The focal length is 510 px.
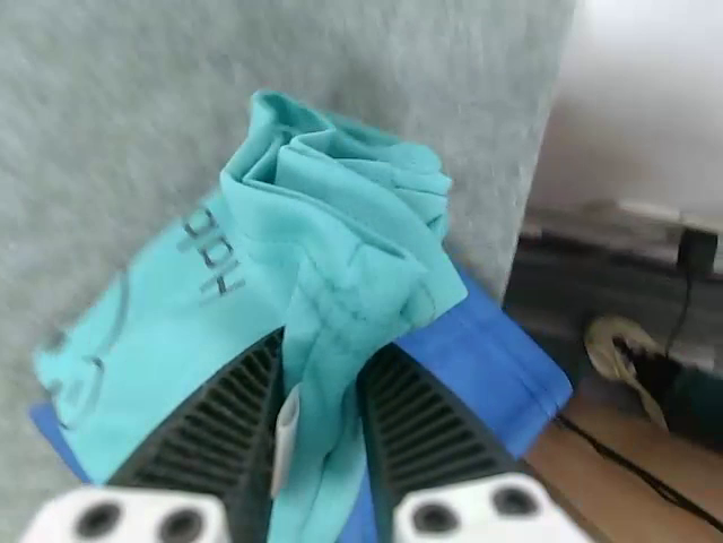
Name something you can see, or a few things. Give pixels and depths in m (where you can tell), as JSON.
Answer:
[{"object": "teal shirt", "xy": [318, 238]}, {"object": "blue shirt", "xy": [497, 362], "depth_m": 0.224}]

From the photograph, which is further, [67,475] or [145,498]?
[67,475]

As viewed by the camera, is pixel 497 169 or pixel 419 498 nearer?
pixel 419 498

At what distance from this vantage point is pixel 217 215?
0.608 feet

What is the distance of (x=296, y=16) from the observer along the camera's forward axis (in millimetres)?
222

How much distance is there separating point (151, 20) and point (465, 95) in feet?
0.459

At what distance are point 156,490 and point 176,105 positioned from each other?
7.29 inches

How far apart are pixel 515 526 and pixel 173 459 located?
55mm

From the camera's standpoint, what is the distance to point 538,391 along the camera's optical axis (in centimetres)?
22.4

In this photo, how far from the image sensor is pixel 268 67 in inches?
8.78

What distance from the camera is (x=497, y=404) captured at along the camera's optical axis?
222 mm

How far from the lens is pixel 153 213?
0.742 ft

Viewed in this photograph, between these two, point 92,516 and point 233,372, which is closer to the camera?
point 92,516

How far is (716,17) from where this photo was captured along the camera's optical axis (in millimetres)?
325

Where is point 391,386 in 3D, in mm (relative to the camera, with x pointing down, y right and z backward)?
(26, 8, -111)

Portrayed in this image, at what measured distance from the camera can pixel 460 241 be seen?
0.228 m

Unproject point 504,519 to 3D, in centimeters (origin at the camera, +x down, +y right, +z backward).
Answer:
(3.6, 2.1, -7.2)

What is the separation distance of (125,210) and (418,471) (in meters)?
0.188
